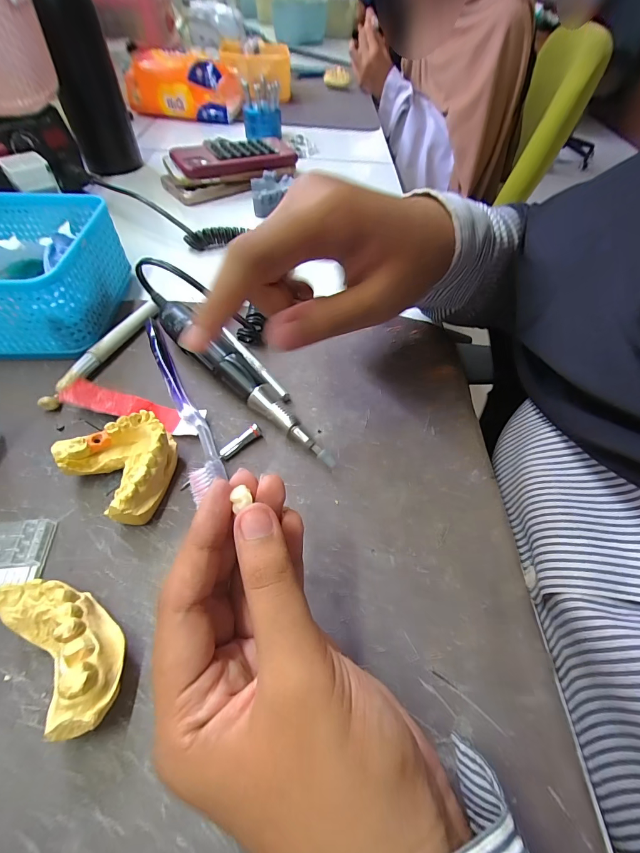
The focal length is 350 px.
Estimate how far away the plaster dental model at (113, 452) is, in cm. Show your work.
Opposite edges: (58, 440), (144, 525)
Real size ~ 6.9 cm
Size in the image = sqrt((144 - 58)**2 + (525 - 440)**2) = 121 px
Depth = focal length * real size / size in the image = 350 * 6.9 / 121 = 20.0 cm
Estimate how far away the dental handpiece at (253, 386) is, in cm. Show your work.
Opposite edges: (161, 309), (333, 462)
Real size ~ 15.9 cm
Size in the image = sqrt((333 - 161)**2 + (462 - 309)**2) = 230 px
Depth = focal length * real size / size in the image = 350 * 15.9 / 230 = 24.2 cm
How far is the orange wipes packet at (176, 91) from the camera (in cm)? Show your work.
Opposite edges: (124, 79), (242, 91)
Real size ~ 19.2 cm
Size in the image = sqrt((242 - 124)**2 + (91 - 79)**2) = 119 px
Depth = focal length * real size / size in the image = 350 * 19.2 / 119 = 56.5 cm
